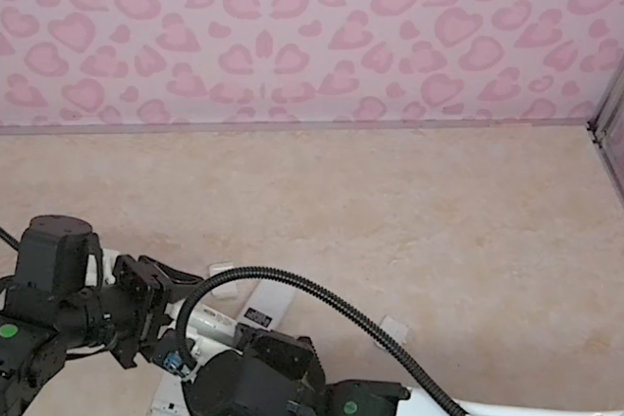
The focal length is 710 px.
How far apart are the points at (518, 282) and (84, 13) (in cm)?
76.3
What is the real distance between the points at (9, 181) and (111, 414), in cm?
44.9
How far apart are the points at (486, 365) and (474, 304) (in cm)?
9.5
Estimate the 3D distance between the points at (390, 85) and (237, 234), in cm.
37.6
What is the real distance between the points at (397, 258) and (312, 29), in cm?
37.9
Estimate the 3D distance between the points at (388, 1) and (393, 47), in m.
0.088
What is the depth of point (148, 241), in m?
1.073
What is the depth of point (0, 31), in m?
1.111
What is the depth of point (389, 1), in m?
1.080
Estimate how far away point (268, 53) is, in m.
1.154
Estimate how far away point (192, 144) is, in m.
1.211
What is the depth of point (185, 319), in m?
0.792
